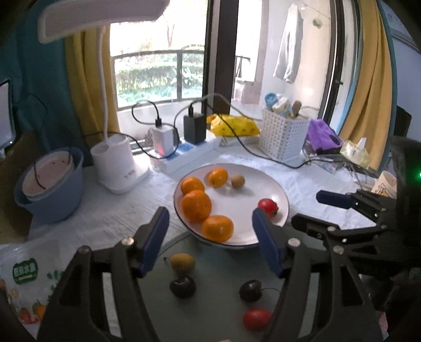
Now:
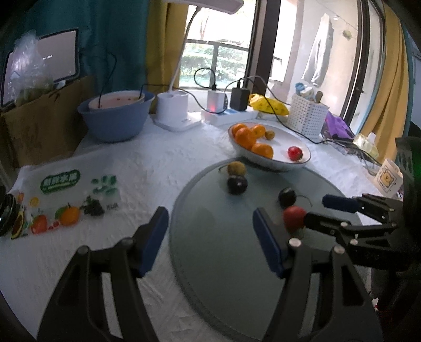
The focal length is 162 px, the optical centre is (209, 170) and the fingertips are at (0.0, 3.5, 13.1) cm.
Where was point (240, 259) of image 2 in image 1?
out of view
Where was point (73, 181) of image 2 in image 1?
[34, 274]
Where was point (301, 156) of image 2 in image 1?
[275, 211]
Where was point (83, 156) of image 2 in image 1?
[35, 241]
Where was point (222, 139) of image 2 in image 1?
[173, 198]
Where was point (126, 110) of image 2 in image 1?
[58, 191]
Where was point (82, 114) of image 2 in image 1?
[18, 204]
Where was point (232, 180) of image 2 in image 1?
[176, 286]
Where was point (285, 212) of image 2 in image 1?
[246, 318]
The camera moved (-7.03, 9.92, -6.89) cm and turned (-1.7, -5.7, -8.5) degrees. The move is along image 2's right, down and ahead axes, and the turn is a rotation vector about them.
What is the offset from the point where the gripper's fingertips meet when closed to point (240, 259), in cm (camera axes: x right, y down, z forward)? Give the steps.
Same point in image 1: out of view, so can't triangulate
Depth by eye ≈ 14.4 cm
Right of the camera ≈ 3.2 cm
Down from the camera ≈ 9.0 cm
From the fingertips = (right, down, depth) - fingertips = (3.2, 9.0, 14.4) - (0.0, 3.5, 13.1) = (3.2, 5.5, 1.3) cm
If I closed now, would that point be between the fingertips? no
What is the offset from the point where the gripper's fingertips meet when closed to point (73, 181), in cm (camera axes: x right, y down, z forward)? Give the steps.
Same point in image 1: (34, 274)
Lens distortion: too large to triangulate
Depth by eye ≈ 18.5 cm
Right of the camera ≈ -21.2 cm
Down from the camera ≈ 1.8 cm
From the fingertips = (right, down, depth) - fingertips = (-21.2, 1.8, 18.5) - (0.0, 3.5, 13.1) = (-21.2, -1.7, 5.4) cm
If I closed now, would that point be between the fingertips? no
